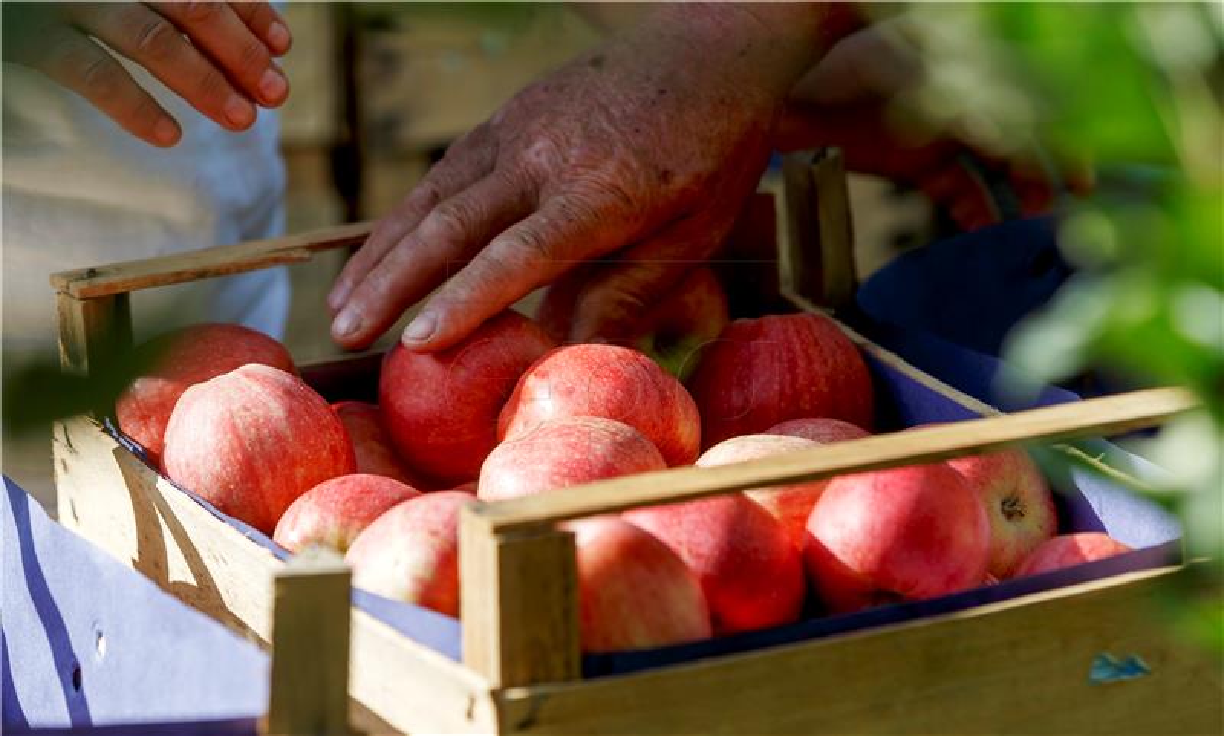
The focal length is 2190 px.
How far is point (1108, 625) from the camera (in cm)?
76.8
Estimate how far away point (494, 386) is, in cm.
99.2
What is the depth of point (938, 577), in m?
0.808
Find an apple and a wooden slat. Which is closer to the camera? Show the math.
Apple: at (606, 397), depth ≈ 93.0 cm
Wooden slat: at (840, 456), depth ≈ 73.8 cm
Compare the depths: 73.8 < 93.0
Answer: wooden slat
